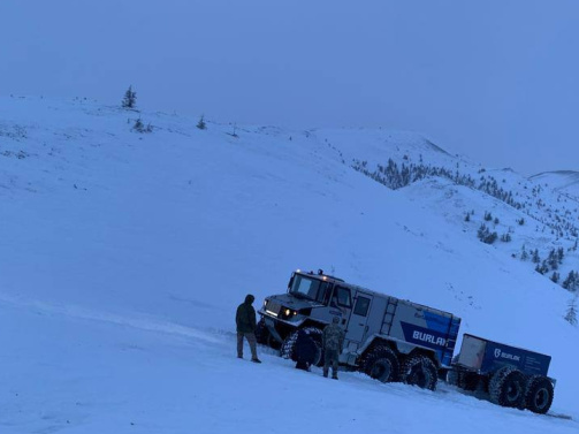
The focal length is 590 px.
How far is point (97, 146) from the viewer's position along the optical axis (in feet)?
110

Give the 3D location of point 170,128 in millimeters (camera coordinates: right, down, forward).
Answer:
(-8183, -6118, 40800)

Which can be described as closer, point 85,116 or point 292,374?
point 292,374

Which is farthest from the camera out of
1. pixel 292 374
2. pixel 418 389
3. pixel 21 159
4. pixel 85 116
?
pixel 85 116

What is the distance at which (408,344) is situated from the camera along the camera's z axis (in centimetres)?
1911

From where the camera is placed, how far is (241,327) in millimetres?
15416

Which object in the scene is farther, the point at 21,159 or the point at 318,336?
the point at 21,159

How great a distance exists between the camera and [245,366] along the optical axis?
551 inches

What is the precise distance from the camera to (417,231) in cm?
4084

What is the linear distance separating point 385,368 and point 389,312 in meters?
1.83

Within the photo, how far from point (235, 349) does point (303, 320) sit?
2.18m

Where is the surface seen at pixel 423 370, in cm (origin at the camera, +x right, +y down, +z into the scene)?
(438, 503, 1910)

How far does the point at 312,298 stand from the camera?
18899mm

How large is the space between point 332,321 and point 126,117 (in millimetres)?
27752

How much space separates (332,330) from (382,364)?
3015 mm

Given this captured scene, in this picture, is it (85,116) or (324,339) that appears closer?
(324,339)

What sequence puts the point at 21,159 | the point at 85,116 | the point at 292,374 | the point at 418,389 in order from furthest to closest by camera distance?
the point at 85,116, the point at 21,159, the point at 418,389, the point at 292,374

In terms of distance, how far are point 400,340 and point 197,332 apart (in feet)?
21.7

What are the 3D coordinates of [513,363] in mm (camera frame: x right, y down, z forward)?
(8274, 5396, 21342)

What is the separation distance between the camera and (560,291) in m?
42.7

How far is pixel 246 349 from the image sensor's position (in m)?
17.8

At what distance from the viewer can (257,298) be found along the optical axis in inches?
1017

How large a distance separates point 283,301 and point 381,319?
3238 millimetres
